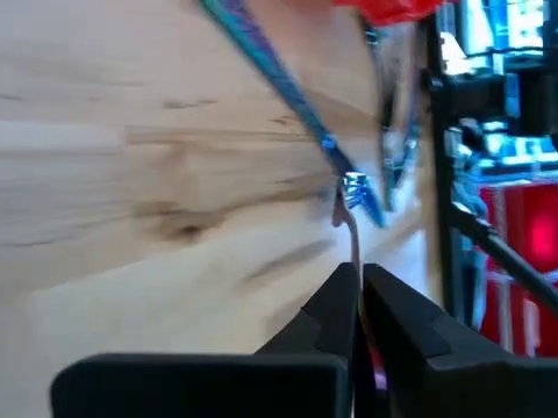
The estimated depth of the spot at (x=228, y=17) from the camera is 16.5cm.
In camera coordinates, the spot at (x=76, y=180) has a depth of 11.3cm.
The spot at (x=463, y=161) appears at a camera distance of 49.4cm.
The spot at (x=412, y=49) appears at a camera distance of 40.1cm.
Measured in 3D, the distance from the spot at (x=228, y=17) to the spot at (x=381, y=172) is 19.6cm.
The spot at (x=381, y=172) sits 31.8cm from the camera.
